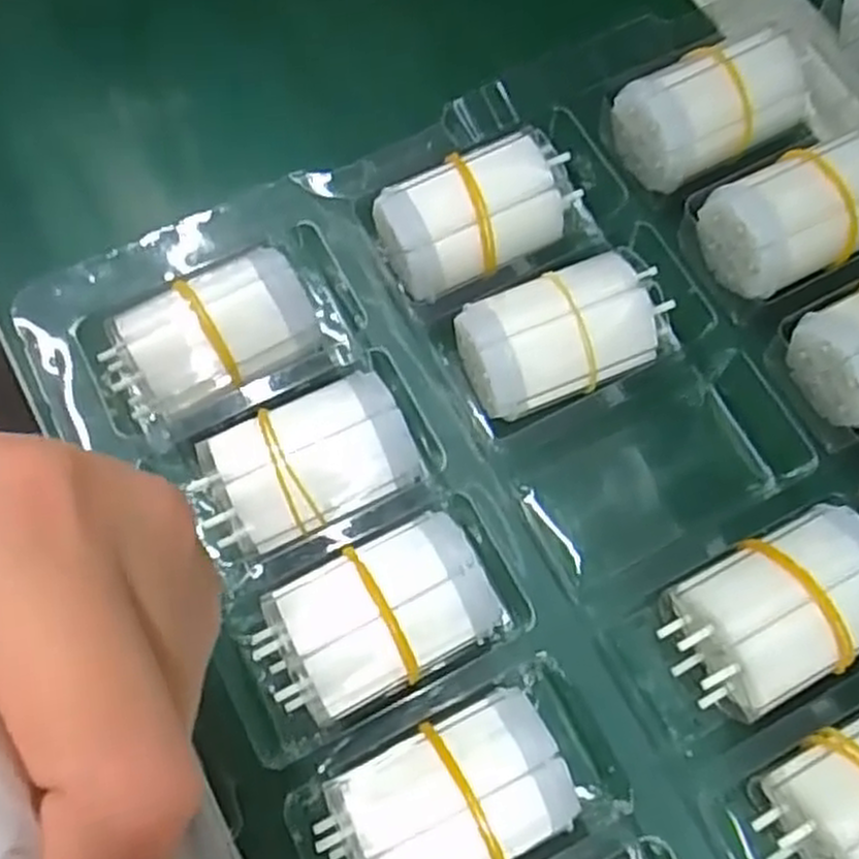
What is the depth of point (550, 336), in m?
0.248
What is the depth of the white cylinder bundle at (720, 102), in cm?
28.7
